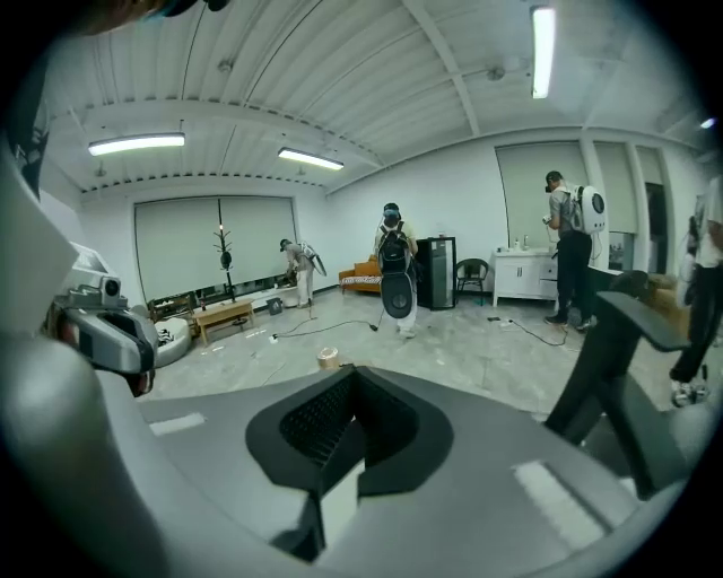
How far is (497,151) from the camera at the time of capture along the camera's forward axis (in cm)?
188.6

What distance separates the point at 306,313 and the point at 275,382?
1747 millimetres

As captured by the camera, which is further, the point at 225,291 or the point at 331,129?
the point at 225,291

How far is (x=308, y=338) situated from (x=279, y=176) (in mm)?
3525

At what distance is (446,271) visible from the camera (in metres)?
2.272

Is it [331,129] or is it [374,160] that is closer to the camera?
[331,129]

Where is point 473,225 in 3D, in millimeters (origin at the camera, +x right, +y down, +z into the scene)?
(1898, -1006, 2462)

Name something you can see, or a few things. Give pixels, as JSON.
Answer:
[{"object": "faucet", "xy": [525, 242]}]

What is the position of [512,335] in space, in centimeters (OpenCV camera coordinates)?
(155.8, 51.9, 137.1)

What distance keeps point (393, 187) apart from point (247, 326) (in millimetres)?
3826

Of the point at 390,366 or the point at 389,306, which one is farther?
the point at 389,306

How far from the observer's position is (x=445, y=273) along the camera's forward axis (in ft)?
7.467

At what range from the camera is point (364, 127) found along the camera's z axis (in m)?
2.016

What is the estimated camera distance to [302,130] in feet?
5.744

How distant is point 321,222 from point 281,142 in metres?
2.392

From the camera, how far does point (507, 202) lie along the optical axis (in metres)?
2.051

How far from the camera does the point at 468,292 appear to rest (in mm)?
2731

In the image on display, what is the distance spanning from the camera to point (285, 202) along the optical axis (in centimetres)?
373.0
